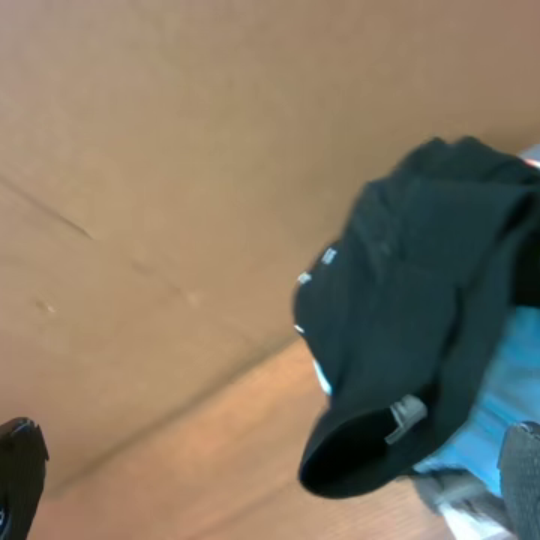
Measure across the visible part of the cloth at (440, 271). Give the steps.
Actual size ≈ 20.3 cm
Opposite edges: (307, 441), (525, 164)
Size in pixels = sqrt((525 - 307)^2 + (441 - 164)^2) = 352 px
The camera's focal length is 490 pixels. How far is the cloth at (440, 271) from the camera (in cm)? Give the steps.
Distance from the camera = focal length * actual size / size in pixels = 490 * 20.3 / 352 = 28.3 cm
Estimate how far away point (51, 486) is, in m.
0.740
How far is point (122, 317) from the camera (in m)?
0.542
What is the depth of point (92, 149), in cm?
40.8
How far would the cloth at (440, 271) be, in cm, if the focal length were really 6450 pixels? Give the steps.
Distance from the camera = focal length * actual size / size in pixels = 6450 * 20.3 / 352 = 372.0 cm
